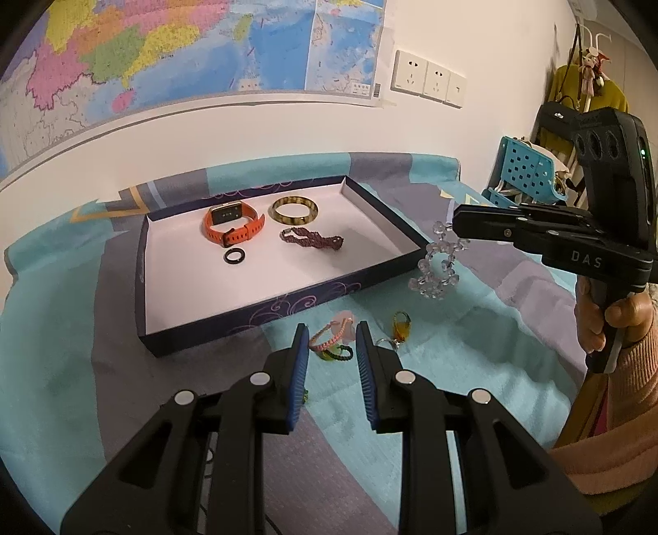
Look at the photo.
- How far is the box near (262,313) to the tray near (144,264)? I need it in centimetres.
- about 14.2 cm
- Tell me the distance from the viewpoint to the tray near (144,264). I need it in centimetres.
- about 20.6 cm
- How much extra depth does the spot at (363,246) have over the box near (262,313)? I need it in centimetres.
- about 10.6 cm
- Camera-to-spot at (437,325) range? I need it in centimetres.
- about 22.5 cm
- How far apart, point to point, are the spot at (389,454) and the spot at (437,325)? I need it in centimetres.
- about 13.1 cm
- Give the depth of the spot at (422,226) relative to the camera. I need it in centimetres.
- about 35.4 cm
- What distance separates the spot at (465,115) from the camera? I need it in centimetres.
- about 52.3 cm
